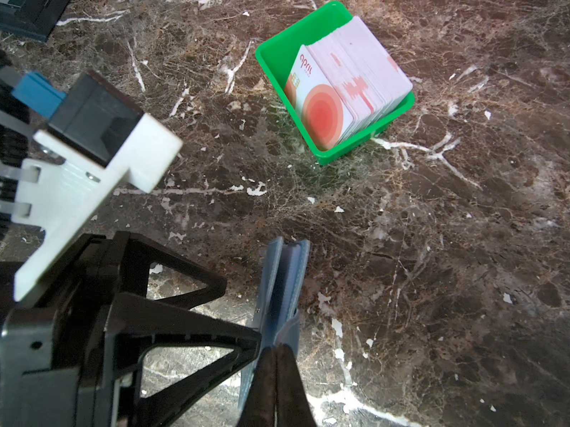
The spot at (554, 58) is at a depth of 24.9 centimetres.
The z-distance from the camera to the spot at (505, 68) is 25.2 centimetres.
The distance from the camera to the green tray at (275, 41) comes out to 24.1 centimetres.
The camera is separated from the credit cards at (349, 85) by 21.3 centimetres.
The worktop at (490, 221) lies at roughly 22.1 centimetres from the camera.
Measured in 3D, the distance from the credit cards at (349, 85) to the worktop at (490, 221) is 16.7 centimetres.
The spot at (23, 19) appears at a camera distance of 31.7 centimetres.
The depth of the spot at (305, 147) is 25.6 centimetres.
